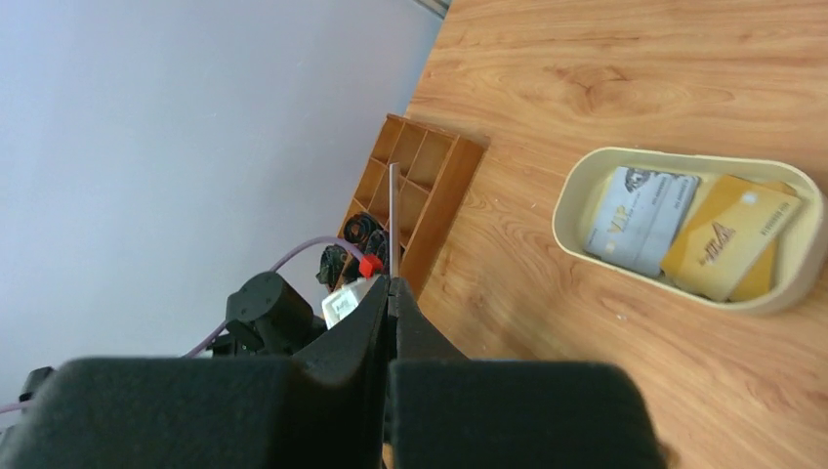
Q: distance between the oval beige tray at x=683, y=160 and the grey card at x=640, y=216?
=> roughly 5.7 centimetres
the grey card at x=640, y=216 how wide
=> Something like 7.4 centimetres.
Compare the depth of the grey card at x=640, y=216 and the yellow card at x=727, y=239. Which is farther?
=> Probably the grey card.
